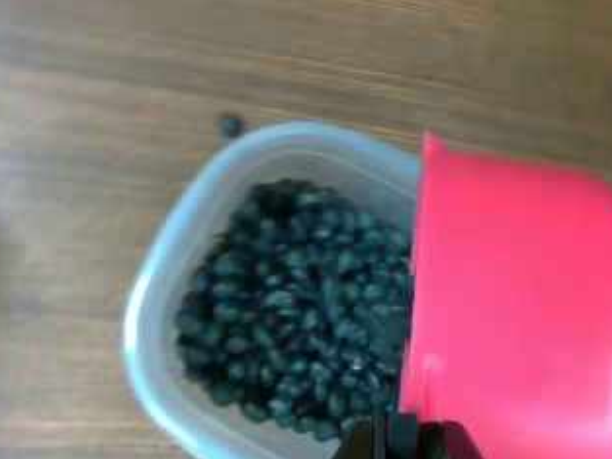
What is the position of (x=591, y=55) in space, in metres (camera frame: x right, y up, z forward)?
(0.149, 0.091, 0.312)

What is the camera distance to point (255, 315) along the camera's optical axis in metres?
0.237

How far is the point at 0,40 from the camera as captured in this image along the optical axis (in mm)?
286

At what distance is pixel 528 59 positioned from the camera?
1.010ft

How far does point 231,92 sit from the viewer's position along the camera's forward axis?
11.51 inches

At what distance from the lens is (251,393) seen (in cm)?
23.6

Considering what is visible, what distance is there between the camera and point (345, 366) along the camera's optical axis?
24.4 cm

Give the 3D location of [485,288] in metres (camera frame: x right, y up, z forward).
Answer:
(0.034, -0.011, 0.115)

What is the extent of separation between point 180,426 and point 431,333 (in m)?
0.117

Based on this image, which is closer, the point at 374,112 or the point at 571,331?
the point at 571,331

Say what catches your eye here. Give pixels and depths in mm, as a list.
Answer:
- smooth red scoop (544, 340): 112 mm

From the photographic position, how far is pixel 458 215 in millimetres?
123

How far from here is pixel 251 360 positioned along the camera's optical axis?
9.35 inches

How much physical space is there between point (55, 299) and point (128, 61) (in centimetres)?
10.5

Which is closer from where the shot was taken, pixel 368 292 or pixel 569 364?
pixel 569 364

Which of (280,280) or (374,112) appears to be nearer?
(280,280)

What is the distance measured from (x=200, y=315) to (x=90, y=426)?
0.081 meters

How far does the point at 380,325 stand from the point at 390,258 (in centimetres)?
2.6
